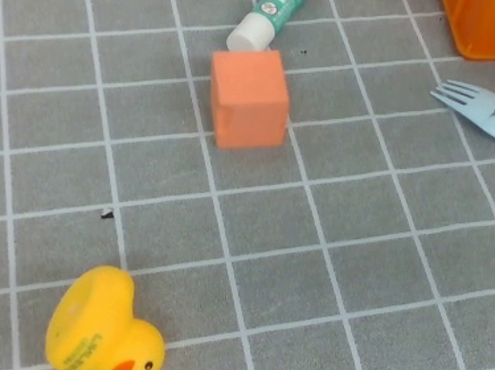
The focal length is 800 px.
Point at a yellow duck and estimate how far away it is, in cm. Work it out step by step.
Position in the image: (95, 336)
Endpoints: (55, 311), (163, 340)
Size in pixels = sqrt((163 - 55)**2 + (340 - 311)**2) = 112 px
True size ~ 4.8 cm
Distance from the camera = focal length * true size / size in pixels = 800 * 4.8 / 112 = 34.3 cm
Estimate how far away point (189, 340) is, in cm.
36.8
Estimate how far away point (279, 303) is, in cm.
38.6
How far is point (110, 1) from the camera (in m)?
0.485
